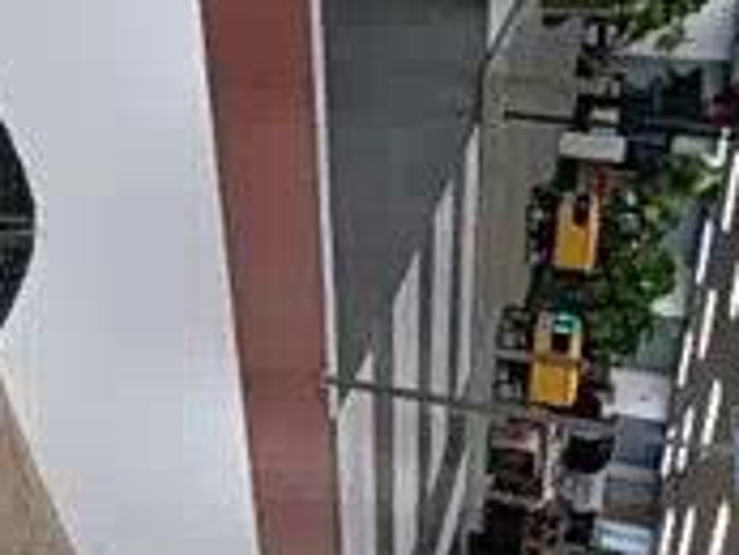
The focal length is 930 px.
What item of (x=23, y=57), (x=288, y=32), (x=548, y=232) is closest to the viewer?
(x=23, y=57)

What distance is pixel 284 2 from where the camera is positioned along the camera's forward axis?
2.912 metres

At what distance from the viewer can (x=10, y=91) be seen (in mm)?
362

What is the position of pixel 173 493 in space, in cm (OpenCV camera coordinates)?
(-11.8, 12.9, 55.9)

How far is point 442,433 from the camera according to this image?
6.878 meters

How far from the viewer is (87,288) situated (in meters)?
0.437

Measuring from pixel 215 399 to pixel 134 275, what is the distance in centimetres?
14.4

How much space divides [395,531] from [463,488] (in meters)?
2.795

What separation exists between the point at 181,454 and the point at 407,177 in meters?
4.330

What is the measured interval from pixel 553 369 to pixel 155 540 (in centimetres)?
805.0

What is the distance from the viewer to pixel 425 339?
5773mm

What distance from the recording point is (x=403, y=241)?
495.1 cm

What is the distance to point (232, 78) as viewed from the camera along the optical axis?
260.5 cm

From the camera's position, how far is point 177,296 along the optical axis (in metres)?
0.523

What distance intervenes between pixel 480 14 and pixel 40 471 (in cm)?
621.0

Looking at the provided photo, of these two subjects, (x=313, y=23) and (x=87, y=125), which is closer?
(x=87, y=125)

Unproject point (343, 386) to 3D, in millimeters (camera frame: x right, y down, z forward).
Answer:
(-108, 439, 3796)

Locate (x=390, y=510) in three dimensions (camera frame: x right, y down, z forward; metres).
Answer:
(0.120, 1.359, 5.509)

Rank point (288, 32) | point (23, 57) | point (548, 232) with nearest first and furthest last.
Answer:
point (23, 57) < point (288, 32) < point (548, 232)

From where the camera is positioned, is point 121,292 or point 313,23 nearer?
point 121,292

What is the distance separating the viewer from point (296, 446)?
365.9cm

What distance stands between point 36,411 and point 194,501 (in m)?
0.196
